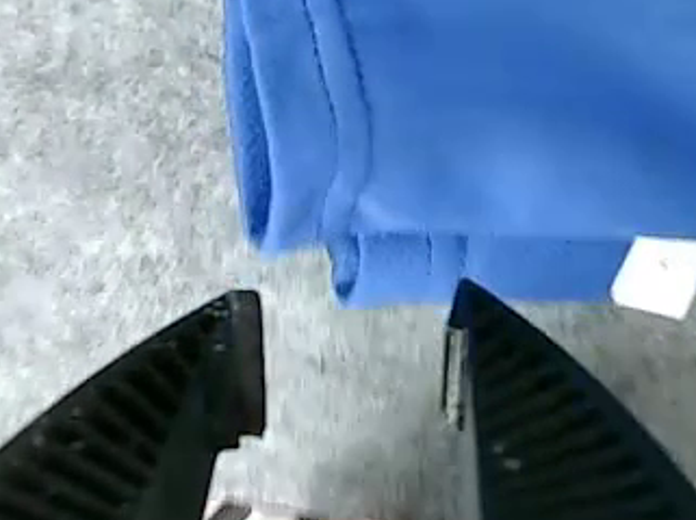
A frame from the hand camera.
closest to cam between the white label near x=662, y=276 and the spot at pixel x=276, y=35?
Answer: the spot at pixel x=276, y=35
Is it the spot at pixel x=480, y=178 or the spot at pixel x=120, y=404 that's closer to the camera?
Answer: the spot at pixel x=120, y=404
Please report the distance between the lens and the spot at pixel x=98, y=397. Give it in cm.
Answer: about 10.8 cm
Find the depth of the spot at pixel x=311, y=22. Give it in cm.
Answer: about 16.7 cm
